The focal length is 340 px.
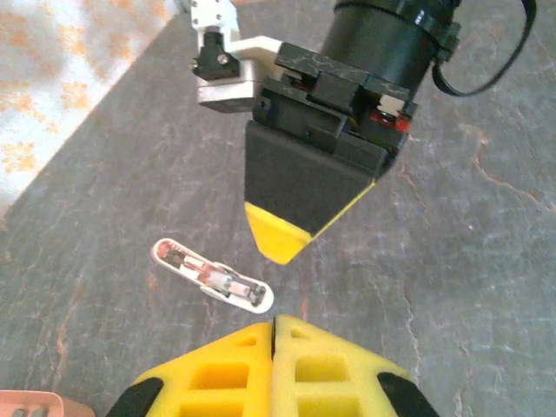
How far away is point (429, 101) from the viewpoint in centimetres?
37.4

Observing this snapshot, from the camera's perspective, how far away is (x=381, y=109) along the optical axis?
0.150m

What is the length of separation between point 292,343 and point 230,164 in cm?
36.1

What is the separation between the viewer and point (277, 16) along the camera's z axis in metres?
0.598

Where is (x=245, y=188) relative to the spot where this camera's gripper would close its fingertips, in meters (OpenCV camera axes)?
(-0.014, -0.044, 0.061)

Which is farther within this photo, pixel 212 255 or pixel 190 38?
pixel 190 38

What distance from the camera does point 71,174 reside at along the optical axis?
1.737ft

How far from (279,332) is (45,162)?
2.095 feet

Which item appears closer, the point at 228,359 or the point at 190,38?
the point at 228,359

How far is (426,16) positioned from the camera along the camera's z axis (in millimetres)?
154

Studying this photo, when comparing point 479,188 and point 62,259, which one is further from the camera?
point 62,259

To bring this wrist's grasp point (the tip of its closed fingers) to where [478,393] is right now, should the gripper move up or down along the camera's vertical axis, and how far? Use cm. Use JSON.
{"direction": "down", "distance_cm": 8.5}

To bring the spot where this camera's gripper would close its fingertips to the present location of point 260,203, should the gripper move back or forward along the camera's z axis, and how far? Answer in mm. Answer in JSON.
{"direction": "forward", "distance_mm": 59}

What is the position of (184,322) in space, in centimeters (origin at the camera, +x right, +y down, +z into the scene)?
(-8.4, 10.7, 32.0)

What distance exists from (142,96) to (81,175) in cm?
17.7

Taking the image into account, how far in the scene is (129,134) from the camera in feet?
1.771

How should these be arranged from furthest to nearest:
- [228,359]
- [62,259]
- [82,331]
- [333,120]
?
[62,259] → [82,331] → [333,120] → [228,359]

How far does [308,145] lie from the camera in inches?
5.77

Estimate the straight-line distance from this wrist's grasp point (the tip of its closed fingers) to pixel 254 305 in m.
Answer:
0.214

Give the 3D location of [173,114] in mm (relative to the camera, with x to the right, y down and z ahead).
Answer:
(-156, -148, 530)

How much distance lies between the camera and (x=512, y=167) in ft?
0.984

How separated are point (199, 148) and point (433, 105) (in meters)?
0.290

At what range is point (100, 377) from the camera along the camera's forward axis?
317mm

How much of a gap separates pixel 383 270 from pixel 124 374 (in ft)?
0.822

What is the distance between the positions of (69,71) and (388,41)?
618mm

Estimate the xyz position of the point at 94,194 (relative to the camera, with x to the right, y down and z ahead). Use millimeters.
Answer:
(-254, -21, 480)

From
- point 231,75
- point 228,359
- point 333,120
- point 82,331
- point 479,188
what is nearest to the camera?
point 228,359
